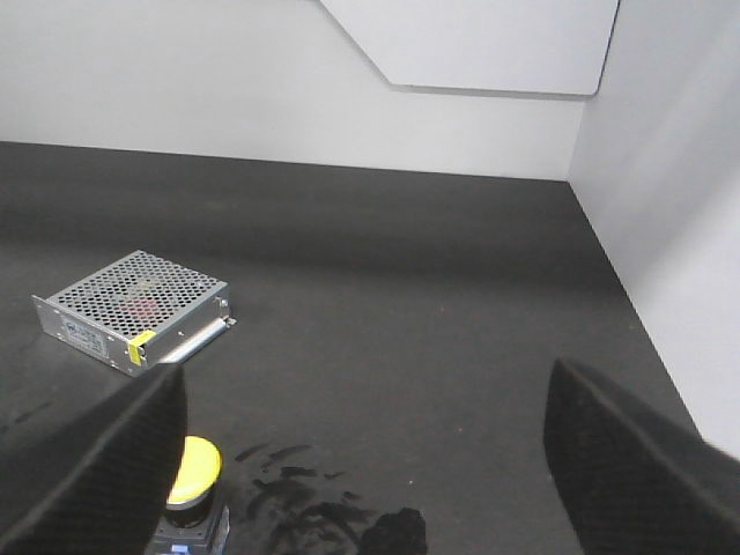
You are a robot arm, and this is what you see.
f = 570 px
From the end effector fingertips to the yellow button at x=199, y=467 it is 20.8 cm.
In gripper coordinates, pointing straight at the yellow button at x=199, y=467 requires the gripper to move down.
